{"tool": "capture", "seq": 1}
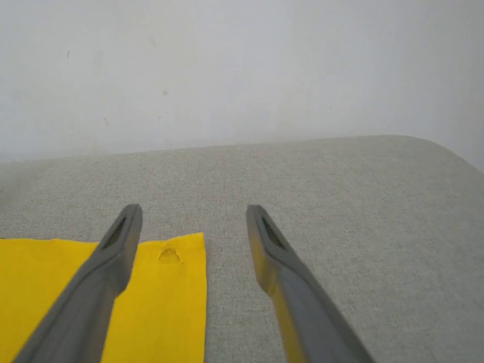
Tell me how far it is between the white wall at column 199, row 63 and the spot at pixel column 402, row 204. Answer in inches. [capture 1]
That's roughly 14.2 inches.

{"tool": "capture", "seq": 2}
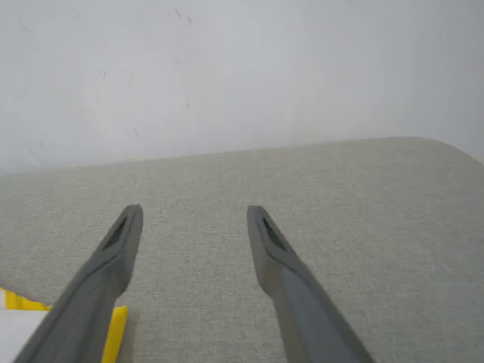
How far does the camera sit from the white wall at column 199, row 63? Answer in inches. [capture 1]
I'd say 18.1 inches.

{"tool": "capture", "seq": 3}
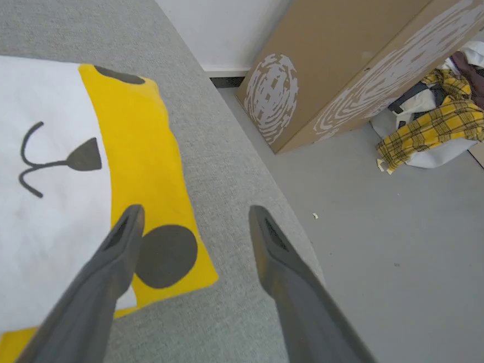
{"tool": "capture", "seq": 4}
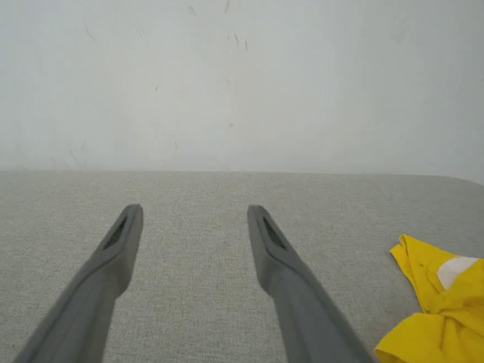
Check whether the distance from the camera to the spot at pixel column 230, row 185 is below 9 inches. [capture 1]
no

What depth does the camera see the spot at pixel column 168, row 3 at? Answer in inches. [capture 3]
The camera is 21.5 inches from the spot at pixel column 168, row 3.

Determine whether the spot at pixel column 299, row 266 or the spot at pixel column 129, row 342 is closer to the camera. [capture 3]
Should be the spot at pixel column 299, row 266.

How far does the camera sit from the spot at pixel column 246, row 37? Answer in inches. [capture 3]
About 31.6 inches.

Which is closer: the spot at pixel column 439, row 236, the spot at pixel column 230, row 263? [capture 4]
The spot at pixel column 230, row 263.

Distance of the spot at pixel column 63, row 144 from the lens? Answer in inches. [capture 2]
Looks like 22.6 inches.

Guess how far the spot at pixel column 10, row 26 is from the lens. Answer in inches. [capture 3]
Roughly 7.3 inches.

